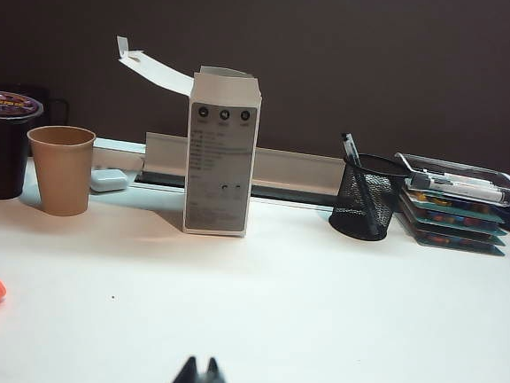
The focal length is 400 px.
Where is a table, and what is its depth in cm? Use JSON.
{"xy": [304, 334], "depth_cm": 36.2}
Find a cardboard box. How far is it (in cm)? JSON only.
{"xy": [222, 162], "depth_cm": 45.8}
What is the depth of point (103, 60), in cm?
65.3
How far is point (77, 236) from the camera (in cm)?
45.3
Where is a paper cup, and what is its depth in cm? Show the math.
Pixel: (61, 168)
Endpoints: (61, 126), (61, 215)
Span in pixels = 215 − 126 = 89 px
True span ≈ 11.0 cm
Distance = focal length × true span / span in pixels = 400 × 11.0 / 89 = 49.4 cm
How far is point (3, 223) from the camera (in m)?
0.453
